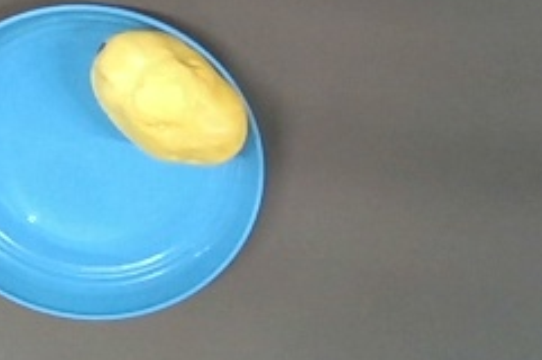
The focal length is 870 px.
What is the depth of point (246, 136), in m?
0.457
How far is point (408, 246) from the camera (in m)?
0.522
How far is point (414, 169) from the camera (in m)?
0.503
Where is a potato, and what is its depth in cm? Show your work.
Pixel: (169, 100)
Endpoints: (107, 40), (228, 161)
Span in the image = sqrt((228 - 107)**2 + (161 - 40)**2) = 171 px
Physical span ~ 8.9 cm
Distance from the camera = focal length * physical span / span in the image = 870 * 8.9 / 171 = 45.3 cm
